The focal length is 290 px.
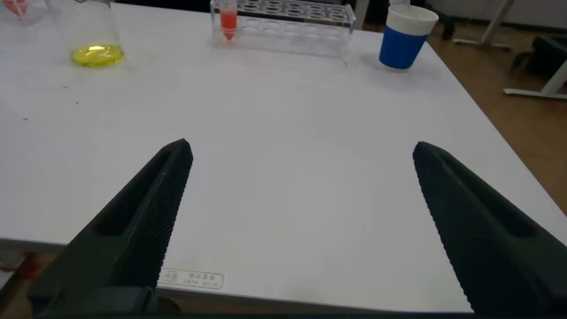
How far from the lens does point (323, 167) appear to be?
314 mm

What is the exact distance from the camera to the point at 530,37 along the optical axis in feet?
9.695

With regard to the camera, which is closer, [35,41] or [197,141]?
[197,141]

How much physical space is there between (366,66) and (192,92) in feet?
0.981

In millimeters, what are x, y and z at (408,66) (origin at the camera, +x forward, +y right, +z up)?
(498, 222, 167)

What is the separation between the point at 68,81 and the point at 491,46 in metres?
3.347

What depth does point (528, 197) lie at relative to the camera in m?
0.310

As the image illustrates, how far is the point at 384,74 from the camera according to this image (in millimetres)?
485

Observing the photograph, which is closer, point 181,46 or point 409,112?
point 409,112

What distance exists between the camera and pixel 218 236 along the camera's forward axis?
242 millimetres

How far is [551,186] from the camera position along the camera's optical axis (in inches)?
54.82

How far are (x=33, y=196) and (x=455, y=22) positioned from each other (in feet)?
12.675

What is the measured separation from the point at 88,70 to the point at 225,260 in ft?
1.218

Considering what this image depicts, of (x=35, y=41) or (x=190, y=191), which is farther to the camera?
(x=35, y=41)

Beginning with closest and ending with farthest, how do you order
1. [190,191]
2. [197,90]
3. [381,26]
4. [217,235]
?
[217,235], [190,191], [197,90], [381,26]

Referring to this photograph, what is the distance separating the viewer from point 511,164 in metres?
0.348

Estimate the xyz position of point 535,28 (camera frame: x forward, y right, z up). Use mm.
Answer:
(3160, 2818, 1485)

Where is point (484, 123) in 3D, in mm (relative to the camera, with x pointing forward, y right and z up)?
(407, 289, 56)

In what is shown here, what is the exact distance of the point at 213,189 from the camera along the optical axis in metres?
0.279

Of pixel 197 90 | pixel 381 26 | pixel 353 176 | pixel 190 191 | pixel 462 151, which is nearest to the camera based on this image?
pixel 190 191

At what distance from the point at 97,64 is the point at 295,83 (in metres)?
0.296

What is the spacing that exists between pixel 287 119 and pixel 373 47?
1.032 ft

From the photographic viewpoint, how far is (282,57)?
50.3 centimetres
